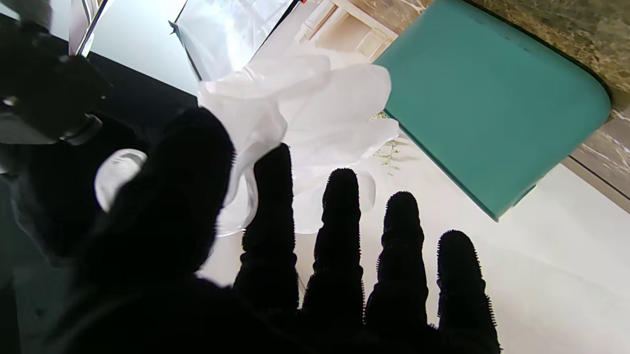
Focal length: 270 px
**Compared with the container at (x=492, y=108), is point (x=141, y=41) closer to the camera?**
No.

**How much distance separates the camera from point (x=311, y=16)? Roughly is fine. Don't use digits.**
Forty inches.

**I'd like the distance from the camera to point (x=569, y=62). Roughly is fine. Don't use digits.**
Nine inches.

